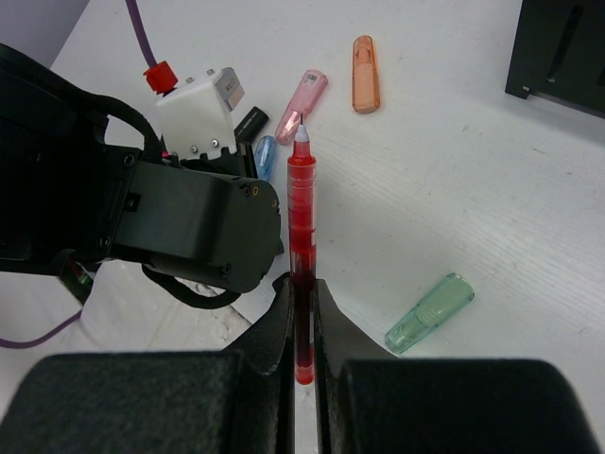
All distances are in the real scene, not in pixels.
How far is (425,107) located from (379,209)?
0.353 ft

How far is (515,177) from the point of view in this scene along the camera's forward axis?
312mm

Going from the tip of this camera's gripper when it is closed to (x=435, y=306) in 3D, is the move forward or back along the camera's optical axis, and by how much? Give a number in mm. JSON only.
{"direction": "forward", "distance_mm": 157}

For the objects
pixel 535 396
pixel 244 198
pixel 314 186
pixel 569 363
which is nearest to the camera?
pixel 535 396

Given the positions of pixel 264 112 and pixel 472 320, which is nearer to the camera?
pixel 472 320

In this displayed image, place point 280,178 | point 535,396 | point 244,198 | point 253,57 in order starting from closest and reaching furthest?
point 535,396, point 244,198, point 280,178, point 253,57

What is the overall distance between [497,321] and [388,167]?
16.4 centimetres

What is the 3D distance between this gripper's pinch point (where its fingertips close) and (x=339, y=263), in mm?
208

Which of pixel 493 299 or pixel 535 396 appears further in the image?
pixel 493 299

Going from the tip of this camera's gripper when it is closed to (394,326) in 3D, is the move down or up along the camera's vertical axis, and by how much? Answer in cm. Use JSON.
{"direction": "down", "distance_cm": 6.4}

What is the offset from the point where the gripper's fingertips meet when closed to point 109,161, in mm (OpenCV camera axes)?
(-88, -50, 14)

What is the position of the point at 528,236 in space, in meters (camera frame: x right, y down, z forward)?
(0.178, 0.003, 0.300)

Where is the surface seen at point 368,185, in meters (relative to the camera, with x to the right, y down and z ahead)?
(0.056, -0.045, 0.360)

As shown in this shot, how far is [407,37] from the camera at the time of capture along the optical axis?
1.227 ft

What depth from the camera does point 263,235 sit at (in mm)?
180

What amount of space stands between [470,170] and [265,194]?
226mm

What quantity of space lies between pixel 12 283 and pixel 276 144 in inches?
17.26

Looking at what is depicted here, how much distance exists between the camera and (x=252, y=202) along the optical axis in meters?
0.166

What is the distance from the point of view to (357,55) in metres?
0.382

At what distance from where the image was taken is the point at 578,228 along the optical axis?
28.8cm

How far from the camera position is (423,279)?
32.5 cm

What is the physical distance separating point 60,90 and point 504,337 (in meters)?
0.326

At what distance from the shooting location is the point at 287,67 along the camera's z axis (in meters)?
0.423

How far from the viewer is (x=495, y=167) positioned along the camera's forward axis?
1.048 feet

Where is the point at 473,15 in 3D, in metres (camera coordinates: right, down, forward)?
(0.157, -0.209, 0.353)

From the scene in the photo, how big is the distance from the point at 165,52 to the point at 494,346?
1.727 feet
